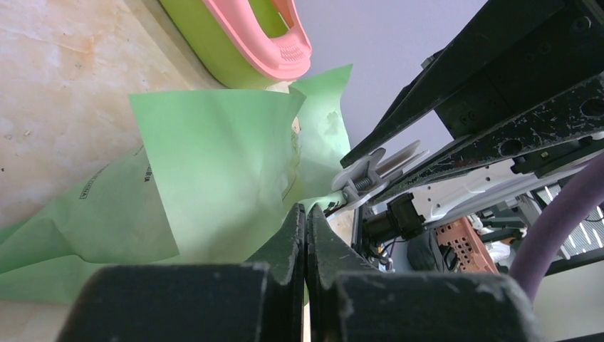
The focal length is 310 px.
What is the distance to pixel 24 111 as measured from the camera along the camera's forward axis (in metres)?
0.221

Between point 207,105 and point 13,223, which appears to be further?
point 13,223

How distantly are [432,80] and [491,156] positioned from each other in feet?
0.156

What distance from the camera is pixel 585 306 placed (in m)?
3.140

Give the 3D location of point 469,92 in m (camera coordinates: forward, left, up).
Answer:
(0.176, -0.093, 0.045)

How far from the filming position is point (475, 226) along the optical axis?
1.371m

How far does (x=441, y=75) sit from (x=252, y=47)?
0.310 meters

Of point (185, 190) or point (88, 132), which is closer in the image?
point (185, 190)

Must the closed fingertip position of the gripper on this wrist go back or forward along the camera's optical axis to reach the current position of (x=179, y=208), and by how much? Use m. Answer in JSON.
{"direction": "back", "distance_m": 0.023}

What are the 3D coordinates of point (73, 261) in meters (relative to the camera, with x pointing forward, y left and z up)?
(0.187, 0.144, -0.055)

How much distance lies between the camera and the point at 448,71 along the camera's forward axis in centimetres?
15.1

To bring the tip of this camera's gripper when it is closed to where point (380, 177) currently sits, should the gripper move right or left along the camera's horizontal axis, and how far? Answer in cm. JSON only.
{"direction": "right", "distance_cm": 4.6}

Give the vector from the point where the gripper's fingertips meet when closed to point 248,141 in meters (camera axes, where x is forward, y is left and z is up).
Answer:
(0.006, 0.030, 0.034)

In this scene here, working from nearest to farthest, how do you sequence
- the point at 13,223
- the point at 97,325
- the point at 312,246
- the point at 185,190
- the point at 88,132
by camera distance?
the point at 97,325 → the point at 312,246 → the point at 185,190 → the point at 13,223 → the point at 88,132

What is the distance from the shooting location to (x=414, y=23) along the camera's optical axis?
75.9 cm

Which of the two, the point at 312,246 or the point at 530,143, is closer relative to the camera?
the point at 312,246

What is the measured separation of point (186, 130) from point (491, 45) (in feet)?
0.456

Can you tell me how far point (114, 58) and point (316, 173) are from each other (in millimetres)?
267

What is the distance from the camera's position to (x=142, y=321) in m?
0.030

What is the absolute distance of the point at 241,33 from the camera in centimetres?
39.6

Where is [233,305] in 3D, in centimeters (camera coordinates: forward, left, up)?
(3.1, 0.7, -1.4)

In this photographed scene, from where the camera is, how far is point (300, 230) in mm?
107

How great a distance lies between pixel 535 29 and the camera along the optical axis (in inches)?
5.26

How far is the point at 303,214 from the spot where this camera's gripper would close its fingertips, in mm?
22

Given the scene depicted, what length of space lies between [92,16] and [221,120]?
0.946 feet

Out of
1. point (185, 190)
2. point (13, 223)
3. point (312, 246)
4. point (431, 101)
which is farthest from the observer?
point (13, 223)

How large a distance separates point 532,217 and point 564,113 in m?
1.209
